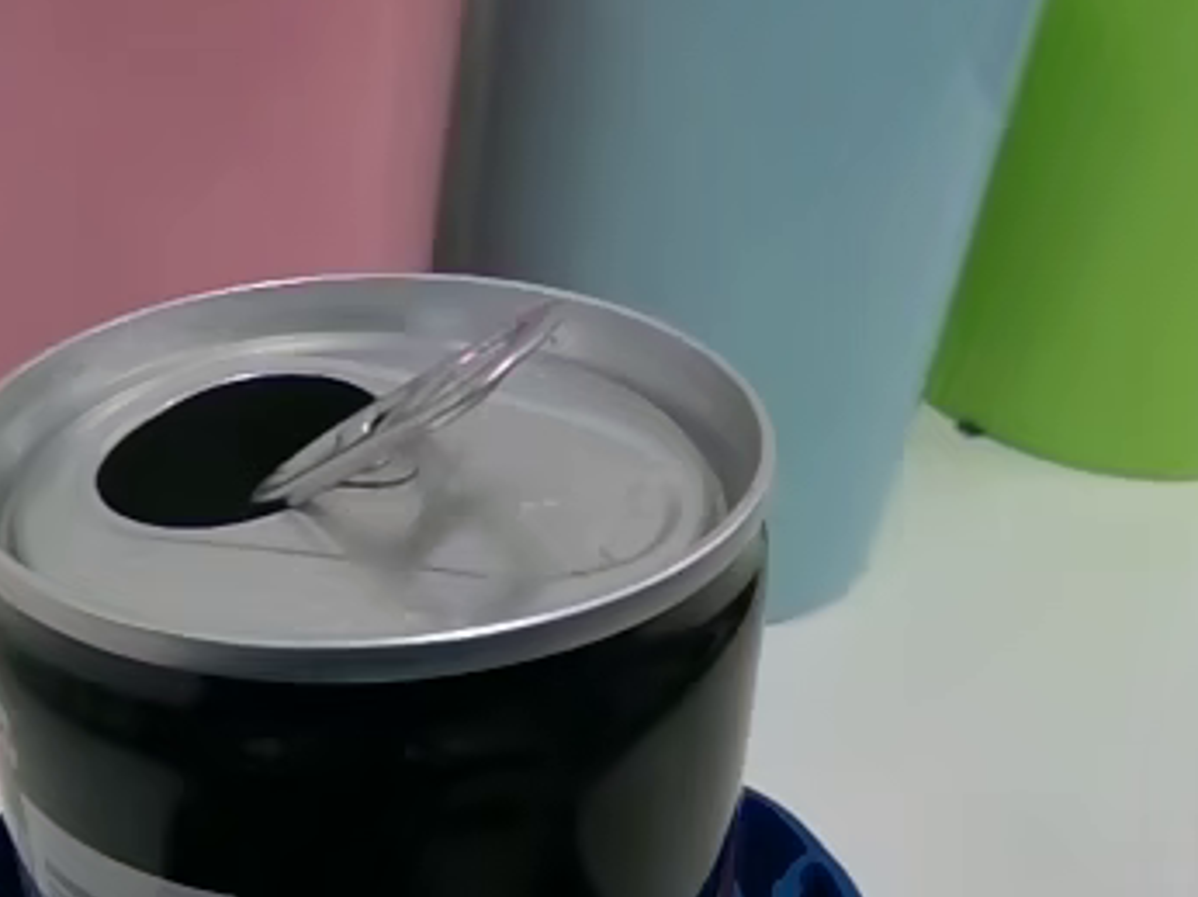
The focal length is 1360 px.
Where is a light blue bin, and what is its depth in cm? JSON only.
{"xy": [787, 91], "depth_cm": 33.2}
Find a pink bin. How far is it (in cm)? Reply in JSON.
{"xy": [15, 53], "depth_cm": 25.4}
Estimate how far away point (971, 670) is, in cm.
39.7
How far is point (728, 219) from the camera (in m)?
0.349
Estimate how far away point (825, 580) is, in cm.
41.4
